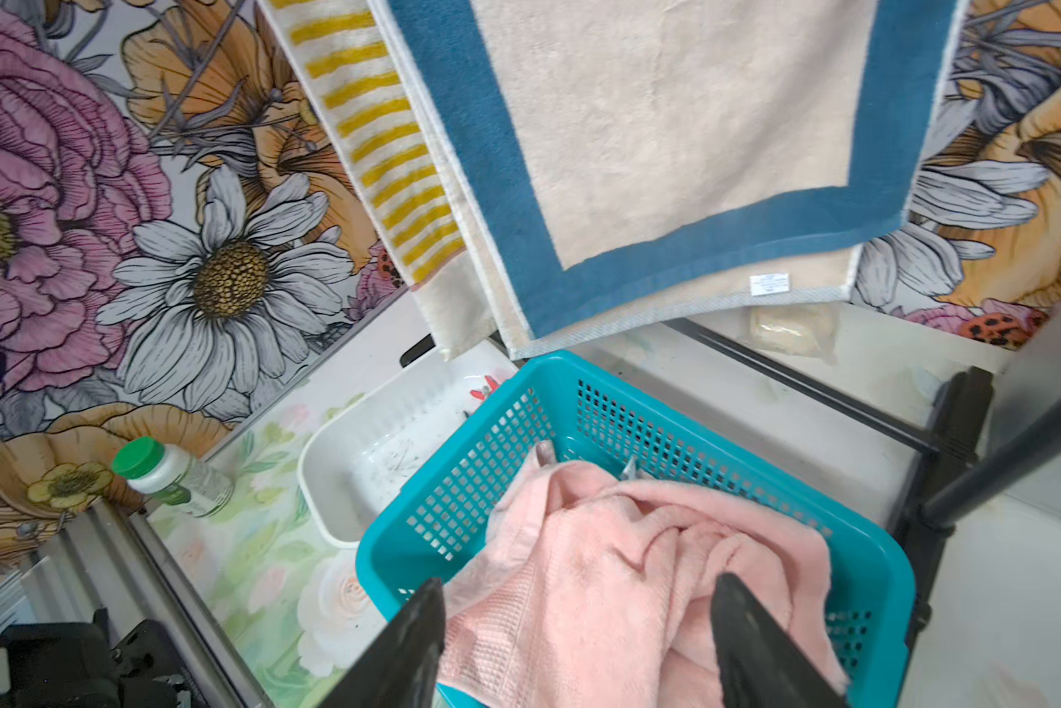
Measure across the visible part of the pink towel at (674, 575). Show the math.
Physical span ≈ 27.9 cm
Edge pixels: (456, 575), (829, 575)
Span in the image = 829 - 456 = 373 px
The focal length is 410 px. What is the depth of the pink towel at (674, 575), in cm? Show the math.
Depth = focal length · physical span / span in the image = 410 · 27.9 / 373 = 30.7 cm
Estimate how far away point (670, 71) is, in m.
0.27
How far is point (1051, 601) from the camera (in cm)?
34.7
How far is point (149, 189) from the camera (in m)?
0.46
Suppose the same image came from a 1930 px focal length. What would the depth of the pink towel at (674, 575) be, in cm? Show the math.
Depth = focal length · physical span / span in the image = 1930 · 27.9 / 373 = 144.4 cm
